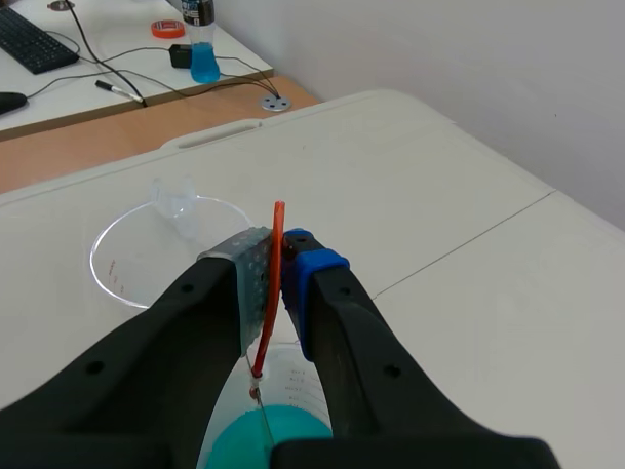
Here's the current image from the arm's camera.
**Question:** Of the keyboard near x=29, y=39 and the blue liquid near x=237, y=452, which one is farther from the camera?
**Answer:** The keyboard is the farther one.

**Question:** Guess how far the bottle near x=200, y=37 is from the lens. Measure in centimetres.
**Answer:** It's about 91.8 cm away.

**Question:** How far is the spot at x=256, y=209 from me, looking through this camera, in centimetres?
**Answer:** Estimated at 38.9 cm.

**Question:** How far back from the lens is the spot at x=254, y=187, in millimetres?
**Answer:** About 410 mm.

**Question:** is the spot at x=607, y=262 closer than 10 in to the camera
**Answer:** No

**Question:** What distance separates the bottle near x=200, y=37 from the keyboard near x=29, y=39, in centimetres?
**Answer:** 48.9 cm

